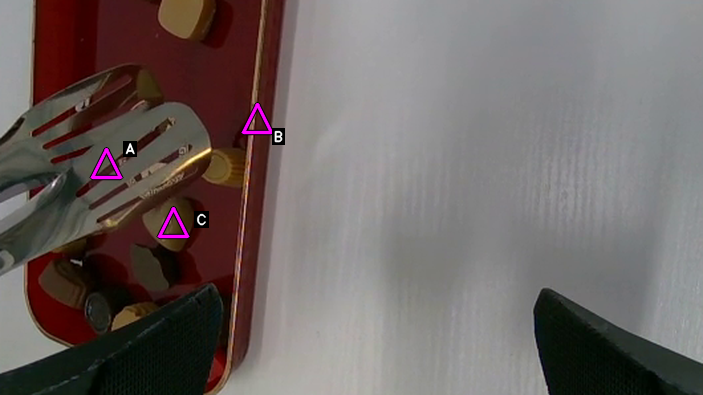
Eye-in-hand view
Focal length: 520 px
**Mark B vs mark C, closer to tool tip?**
Mark B.

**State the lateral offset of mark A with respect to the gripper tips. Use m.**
Left 0.105 metres.

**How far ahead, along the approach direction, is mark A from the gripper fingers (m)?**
About 0.067 metres.

